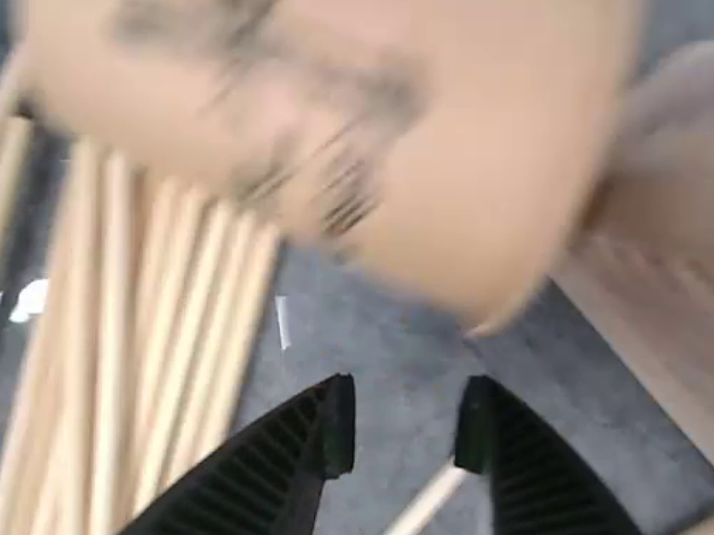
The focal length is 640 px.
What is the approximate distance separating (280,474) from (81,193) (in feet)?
0.300

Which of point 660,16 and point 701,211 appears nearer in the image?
point 701,211

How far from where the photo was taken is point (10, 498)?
165 millimetres

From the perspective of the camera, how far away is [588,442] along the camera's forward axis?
169 millimetres

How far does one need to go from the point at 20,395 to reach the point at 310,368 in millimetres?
72

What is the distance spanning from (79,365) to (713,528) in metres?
0.171

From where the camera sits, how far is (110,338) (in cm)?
15.9

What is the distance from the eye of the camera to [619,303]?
0.137m

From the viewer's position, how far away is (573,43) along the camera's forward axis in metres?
0.087

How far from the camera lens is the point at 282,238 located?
0.165 m

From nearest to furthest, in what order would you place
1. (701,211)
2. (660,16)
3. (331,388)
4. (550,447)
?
(701,211) < (550,447) < (331,388) < (660,16)

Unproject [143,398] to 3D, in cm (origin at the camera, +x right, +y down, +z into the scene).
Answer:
(-5.4, 3.3, 16.5)

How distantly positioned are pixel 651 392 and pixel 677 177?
0.089 metres

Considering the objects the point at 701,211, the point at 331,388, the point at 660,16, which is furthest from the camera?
the point at 660,16

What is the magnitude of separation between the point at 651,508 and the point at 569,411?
0.037m

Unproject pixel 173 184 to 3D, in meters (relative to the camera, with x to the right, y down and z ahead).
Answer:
(-0.044, -0.020, 0.158)

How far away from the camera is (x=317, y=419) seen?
117 millimetres

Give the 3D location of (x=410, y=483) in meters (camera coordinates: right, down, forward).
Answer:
(0.015, 0.059, 0.172)

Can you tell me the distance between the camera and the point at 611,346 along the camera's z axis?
0.165 metres

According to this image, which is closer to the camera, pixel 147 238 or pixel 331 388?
pixel 331 388

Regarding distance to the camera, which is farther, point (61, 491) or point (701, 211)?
point (61, 491)

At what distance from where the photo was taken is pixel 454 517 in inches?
6.78
